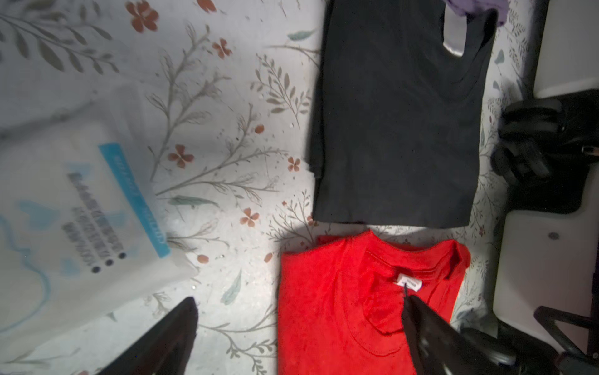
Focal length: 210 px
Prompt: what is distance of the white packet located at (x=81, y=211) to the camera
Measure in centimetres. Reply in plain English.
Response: From the viewpoint of this photo, the white packet located at (x=81, y=211) is 9.8 cm away.

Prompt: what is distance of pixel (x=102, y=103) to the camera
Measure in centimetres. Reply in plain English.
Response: From the viewpoint of this photo, pixel (x=102, y=103) is 12.1 cm away.

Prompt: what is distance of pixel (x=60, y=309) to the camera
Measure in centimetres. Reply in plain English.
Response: From the viewpoint of this photo, pixel (x=60, y=309) is 9.7 cm away.

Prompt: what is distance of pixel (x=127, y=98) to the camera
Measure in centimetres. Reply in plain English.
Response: From the viewpoint of this photo, pixel (x=127, y=98) is 12.6 cm away.

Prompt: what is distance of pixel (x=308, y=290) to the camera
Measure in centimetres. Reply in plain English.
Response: From the viewpoint of this photo, pixel (x=308, y=290) is 17.7 cm away.

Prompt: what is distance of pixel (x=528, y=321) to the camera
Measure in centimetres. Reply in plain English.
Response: From the viewpoint of this photo, pixel (x=528, y=321) is 29.3 cm away.

